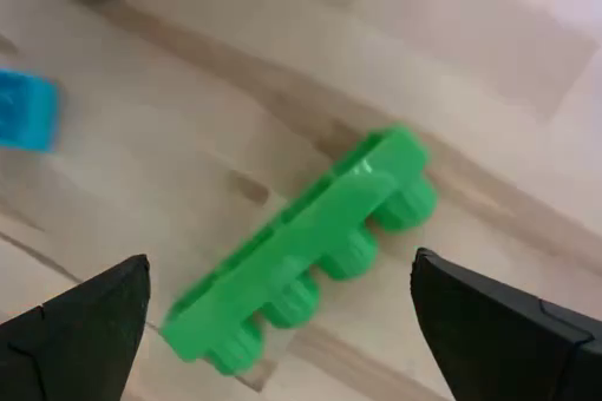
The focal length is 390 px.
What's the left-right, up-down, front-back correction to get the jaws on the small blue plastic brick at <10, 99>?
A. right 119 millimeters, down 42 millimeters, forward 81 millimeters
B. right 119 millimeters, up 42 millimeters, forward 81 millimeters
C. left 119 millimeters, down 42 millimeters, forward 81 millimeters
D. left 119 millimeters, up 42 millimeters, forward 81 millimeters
D
